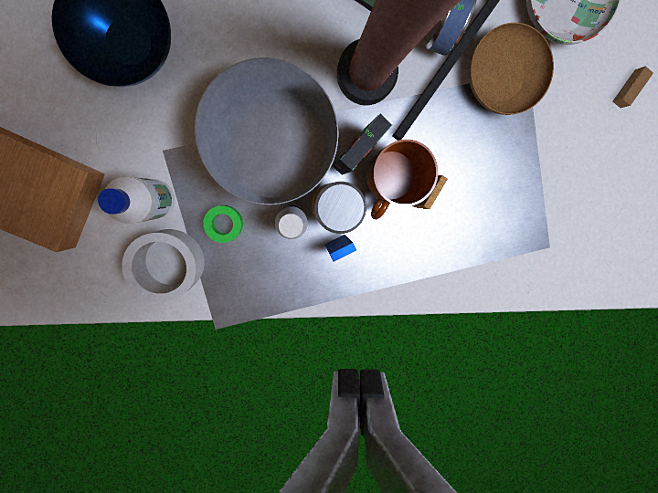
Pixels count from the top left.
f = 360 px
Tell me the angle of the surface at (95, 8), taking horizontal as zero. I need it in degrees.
37

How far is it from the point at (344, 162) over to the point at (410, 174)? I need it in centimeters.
16.0

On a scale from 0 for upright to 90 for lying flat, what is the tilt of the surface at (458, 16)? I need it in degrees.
69

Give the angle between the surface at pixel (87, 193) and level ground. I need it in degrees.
90

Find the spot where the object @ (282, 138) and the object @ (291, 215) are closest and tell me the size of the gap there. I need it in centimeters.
0.7

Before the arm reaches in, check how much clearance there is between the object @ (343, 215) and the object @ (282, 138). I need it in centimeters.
0.7

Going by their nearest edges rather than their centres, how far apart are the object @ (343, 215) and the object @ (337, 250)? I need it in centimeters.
1.9

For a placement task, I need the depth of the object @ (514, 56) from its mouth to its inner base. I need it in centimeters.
3.0

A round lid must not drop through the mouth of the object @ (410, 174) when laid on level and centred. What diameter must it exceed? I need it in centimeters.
8.4

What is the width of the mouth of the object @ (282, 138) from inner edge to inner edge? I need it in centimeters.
16.9

